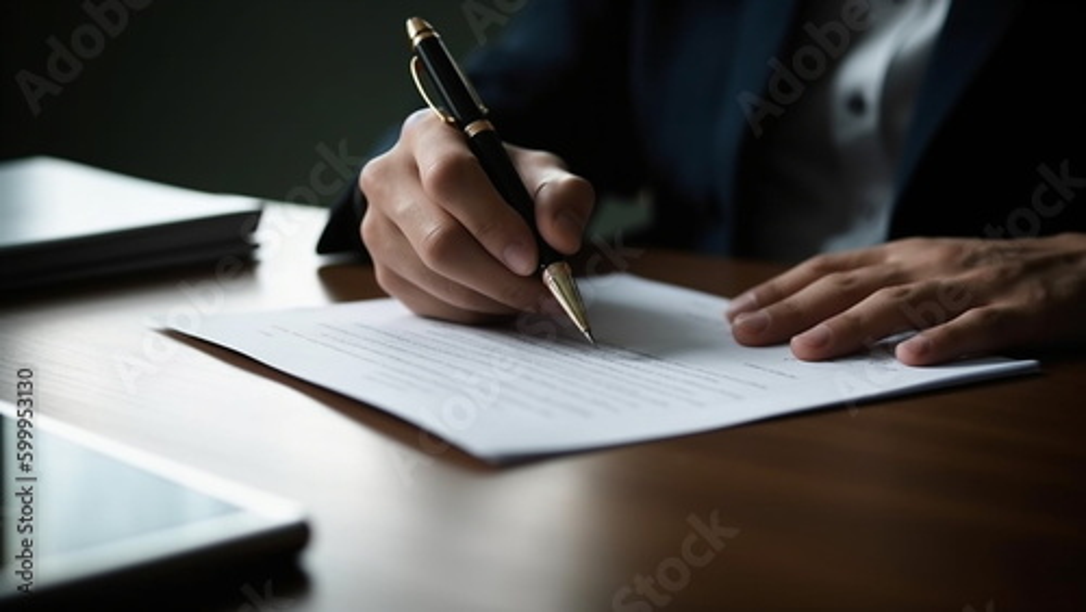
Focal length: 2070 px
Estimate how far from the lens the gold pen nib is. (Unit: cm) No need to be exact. The gold pen nib is at a depth of 75 cm.
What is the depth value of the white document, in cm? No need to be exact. The distance from the camera to the white document is 71 cm.
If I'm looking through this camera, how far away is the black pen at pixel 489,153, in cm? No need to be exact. Seen from the camera, the black pen at pixel 489,153 lies at a depth of 78 cm.
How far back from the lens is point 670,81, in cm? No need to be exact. Relative to the camera, point 670,81 sits at a depth of 112 cm.
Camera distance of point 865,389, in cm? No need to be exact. From the lens, point 865,389 is about 70 cm away.
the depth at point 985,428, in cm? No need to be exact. From the lens, point 985,428 is about 67 cm away.
